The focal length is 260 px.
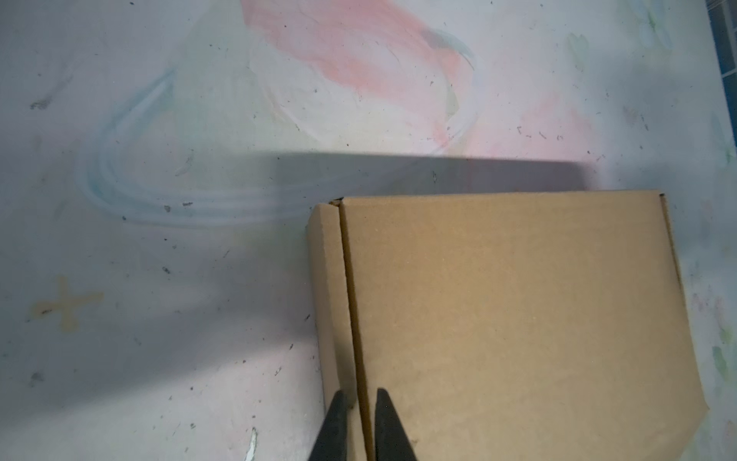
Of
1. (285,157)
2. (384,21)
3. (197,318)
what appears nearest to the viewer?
(197,318)

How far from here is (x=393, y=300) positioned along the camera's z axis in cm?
11.5

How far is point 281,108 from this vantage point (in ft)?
0.525

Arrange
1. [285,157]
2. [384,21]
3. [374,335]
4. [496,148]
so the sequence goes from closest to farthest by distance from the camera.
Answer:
[374,335], [285,157], [384,21], [496,148]

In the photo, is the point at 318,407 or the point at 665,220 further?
the point at 665,220

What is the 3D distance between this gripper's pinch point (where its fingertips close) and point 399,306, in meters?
0.041

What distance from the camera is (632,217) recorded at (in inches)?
7.52

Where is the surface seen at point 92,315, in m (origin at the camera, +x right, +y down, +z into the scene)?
(-0.124, 0.027, 0.120)

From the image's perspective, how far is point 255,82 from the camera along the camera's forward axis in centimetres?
15.6

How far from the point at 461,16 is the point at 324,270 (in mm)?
251

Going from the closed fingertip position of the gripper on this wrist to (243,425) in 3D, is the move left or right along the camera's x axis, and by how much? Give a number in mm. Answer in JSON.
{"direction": "left", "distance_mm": 60}

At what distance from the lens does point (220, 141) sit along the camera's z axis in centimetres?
14.6

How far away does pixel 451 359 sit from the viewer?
0.124 m

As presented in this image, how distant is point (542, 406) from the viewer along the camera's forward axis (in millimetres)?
142

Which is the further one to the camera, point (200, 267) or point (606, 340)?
point (606, 340)

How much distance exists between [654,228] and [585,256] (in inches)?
3.53

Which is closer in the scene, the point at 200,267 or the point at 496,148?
the point at 200,267

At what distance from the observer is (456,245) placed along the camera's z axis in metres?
0.132

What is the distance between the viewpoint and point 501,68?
236mm

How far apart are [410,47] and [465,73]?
0.178 feet

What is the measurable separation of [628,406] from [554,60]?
0.963 ft

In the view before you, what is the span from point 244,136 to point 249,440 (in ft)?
0.516

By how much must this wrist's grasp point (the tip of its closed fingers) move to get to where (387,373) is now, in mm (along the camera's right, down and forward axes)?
(13, -2, 16)

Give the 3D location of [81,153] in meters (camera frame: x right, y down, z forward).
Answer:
(-0.133, -0.045, 0.124)

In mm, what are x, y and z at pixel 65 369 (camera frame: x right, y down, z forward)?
(-131, 49, 115)

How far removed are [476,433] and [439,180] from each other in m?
0.152

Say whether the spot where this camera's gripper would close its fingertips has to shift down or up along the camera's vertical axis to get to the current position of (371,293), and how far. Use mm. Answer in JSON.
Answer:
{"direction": "up", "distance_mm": 34}
